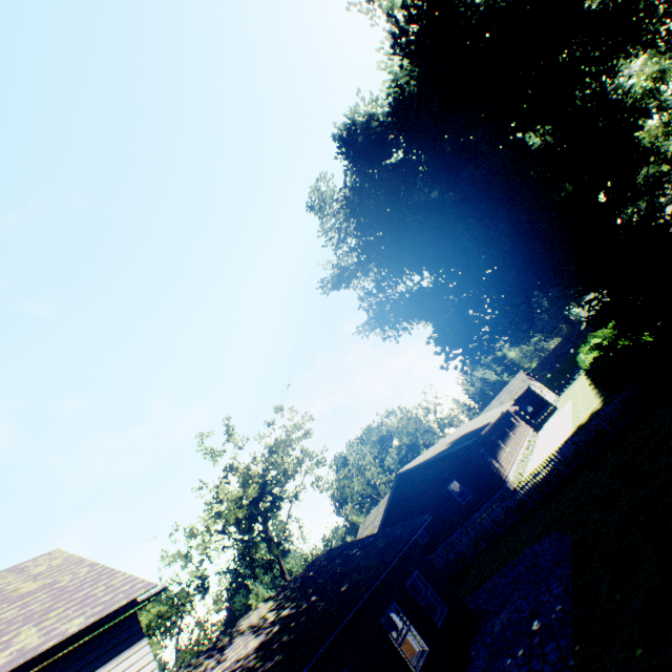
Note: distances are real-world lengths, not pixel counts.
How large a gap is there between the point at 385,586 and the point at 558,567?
5634 mm

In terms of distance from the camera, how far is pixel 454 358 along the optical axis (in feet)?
92.8

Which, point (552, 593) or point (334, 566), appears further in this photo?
point (334, 566)

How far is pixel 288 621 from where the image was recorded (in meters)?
10.6

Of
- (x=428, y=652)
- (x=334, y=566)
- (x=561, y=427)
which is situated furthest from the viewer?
(x=561, y=427)

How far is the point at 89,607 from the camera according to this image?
7711 millimetres

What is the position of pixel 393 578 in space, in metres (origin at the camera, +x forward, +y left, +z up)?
(12.36, -2.10, -8.90)

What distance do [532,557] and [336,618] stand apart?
28.1ft

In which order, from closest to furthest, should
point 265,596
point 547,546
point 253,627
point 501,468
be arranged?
1. point 253,627
2. point 547,546
3. point 501,468
4. point 265,596

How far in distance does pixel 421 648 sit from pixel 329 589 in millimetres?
3416

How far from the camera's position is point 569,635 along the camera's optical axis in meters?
7.70

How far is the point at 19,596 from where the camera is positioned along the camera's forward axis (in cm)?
885

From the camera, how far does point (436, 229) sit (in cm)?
2244

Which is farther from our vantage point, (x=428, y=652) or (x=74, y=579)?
(x=428, y=652)

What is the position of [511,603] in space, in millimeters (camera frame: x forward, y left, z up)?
(11344, -5938, -9022)

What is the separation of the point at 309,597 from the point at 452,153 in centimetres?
2357

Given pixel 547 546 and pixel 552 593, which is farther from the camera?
pixel 547 546

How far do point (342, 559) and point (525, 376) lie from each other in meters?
44.3

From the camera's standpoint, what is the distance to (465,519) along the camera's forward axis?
24422mm

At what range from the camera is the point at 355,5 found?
1852cm

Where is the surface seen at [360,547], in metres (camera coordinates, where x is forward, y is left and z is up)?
(14.74, -1.08, -9.28)

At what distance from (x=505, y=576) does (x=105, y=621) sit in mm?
13956

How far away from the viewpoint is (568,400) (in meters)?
42.4
